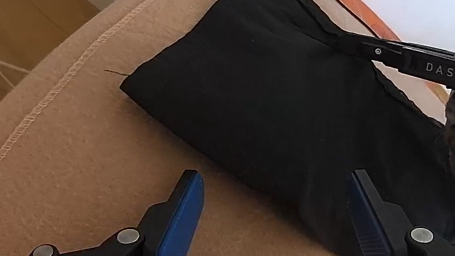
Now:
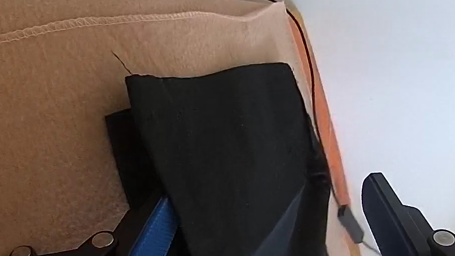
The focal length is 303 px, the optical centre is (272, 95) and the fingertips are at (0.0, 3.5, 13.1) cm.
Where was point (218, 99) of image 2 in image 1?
[219, 33]
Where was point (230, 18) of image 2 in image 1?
out of view
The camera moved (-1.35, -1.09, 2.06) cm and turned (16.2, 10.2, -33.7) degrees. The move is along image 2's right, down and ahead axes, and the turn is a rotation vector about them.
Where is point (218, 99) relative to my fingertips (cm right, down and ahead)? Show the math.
Match in image 1: (219, 33)
Lens distortion: too large to triangulate
Depth: about 14.9 cm
Right of the camera = (x - centre x) * depth / focal length = (218 - 272) * 14.9 / 303 = -2.7 cm
Down from the camera = (y - centre y) * depth / focal length = (99 - 95) * 14.9 / 303 = 0.2 cm
From the fingertips = (right, down, depth) - fingertips = (-2.7, 0.2, 14.9) - (0.0, 3.5, 13.1) = (-2.7, -3.3, 1.8) cm
Between the fingers? no
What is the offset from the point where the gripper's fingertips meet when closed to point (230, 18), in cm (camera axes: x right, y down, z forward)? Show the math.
Match in image 1: out of view, so can't triangulate
Depth: about 19.7 cm
Right of the camera: about -2.8 cm
Down from the camera: about -5.2 cm
From the fingertips = (right, down, depth) - fingertips = (-2.8, -5.2, 19.7) - (0.0, 3.5, 13.1) = (-2.8, -8.7, 6.6) cm
Between the fingers? no
